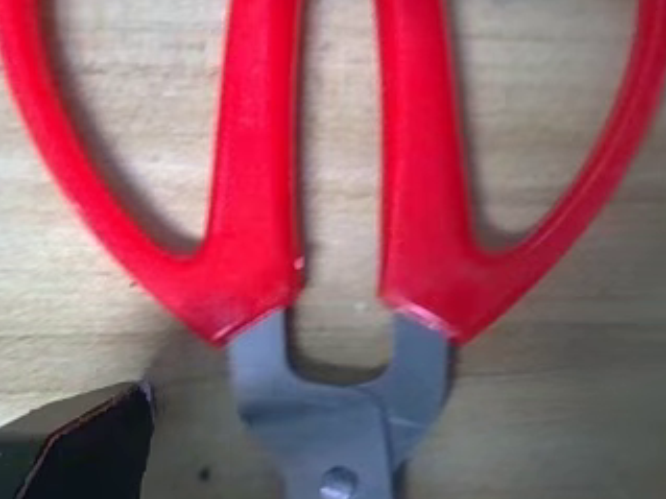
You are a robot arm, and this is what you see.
[request] Distance of the red scissors at 418,105 from the lens? I need it in inches.
[reply] 4.1 inches.
[request] At what distance from the camera does point 213,7 appear? I need it in inches.
[reply] Estimated at 4.4 inches.
[request] So how far away from us is point 36,36 in this picture? I need it in inches.
[reply] I'd say 4.3 inches.
[request] How far does the camera sit from point 251,176? I need it in inches.
[reply] Around 4.0 inches.
[request] What depth does the camera see point 598,477 at? I need it in inches.
[reply] Maybe 4.0 inches.
